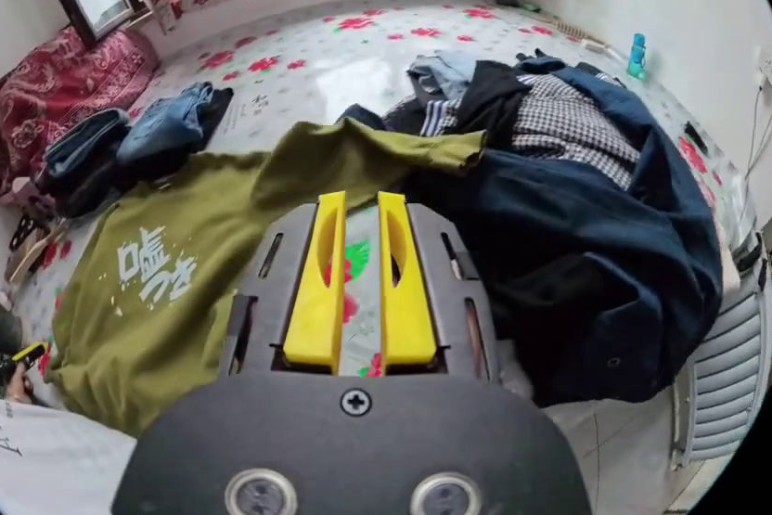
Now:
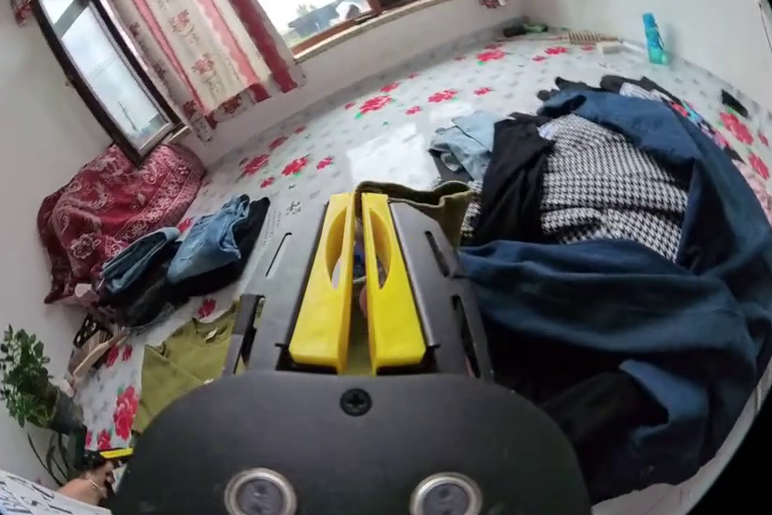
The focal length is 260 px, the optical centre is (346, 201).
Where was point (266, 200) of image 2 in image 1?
[230, 91]
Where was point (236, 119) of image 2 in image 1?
[204, 11]
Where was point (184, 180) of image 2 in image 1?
[136, 70]
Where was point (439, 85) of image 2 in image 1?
[423, 23]
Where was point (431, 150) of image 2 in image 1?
[410, 72]
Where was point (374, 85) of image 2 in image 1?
[356, 7]
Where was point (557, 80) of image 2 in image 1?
[536, 51]
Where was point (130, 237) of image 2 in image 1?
[74, 123]
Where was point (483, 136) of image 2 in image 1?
[464, 69]
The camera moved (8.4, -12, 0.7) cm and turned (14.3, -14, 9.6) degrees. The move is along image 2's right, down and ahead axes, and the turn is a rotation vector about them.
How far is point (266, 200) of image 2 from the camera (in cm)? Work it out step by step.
In image 1: (230, 91)
Lens distortion: too large to triangulate
Depth by eye: about 112.5 cm
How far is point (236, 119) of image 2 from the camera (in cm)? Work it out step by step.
In image 1: (204, 11)
Lens distortion: too large to triangulate
Depth by eye: about 180.2 cm
